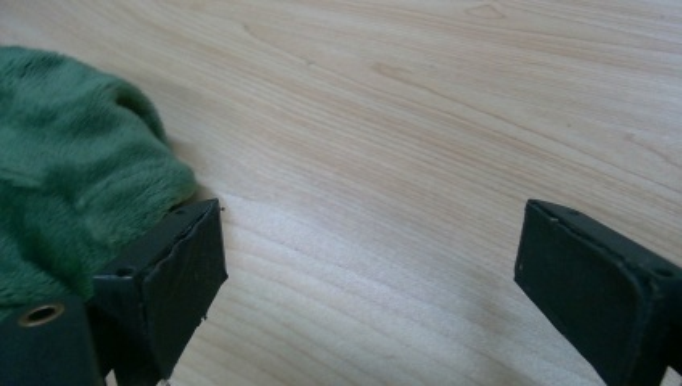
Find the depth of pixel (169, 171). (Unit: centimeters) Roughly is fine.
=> 14 cm from the camera.
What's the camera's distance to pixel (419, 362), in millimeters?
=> 119 mm or so.
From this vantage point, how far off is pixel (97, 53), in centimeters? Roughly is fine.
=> It's roughly 23 cm from the lens.
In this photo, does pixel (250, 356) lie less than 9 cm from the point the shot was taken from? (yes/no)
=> No
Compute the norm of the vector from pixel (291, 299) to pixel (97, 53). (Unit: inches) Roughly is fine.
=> 8 in or so.
